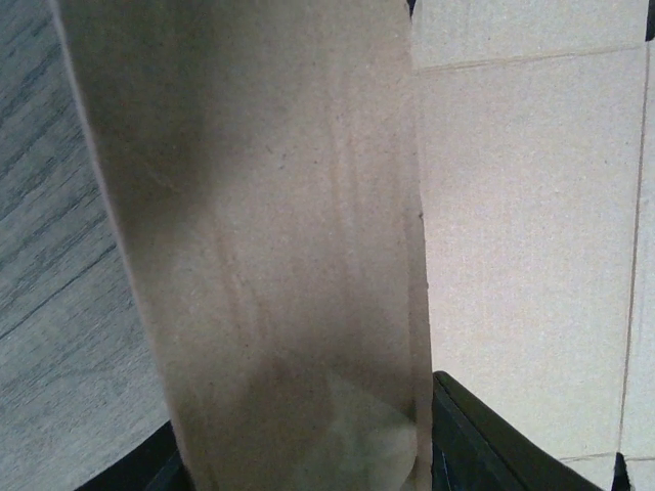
**Question:** Between point <282, 165> and point <586, 285>, which is further from where the shot was taken?
**Answer:** point <586, 285>

**Question:** What's the distance from my viewpoint to point <117, 279>, in cm? Digits only.
**Answer:** 15.1

**Question:** Please estimate how far point <36, 213> lies from point <586, 285>. Use cm. Digits only.
**Answer:** 21.5

**Question:** how far away is point <459, 55> from the camera in this shot
Use cm. Digits only.
**Answer:** 14.1

**Question:** Checking: how far is point <33, 240> from my camera right now, in cm? Digits only.
**Answer:** 14.5

**Question:** i need the depth for point <36, 213>
Use cm. Digits only.
**Answer:** 14.3

**Question:** I'd like the distance from the camera to point <586, 146>. Use cm. Digits only.
**Answer:** 15.2

**Question:** Please give distance of point <586, 146> from point <459, 55>. Use cm. Digits only.
**Answer:** 6.1

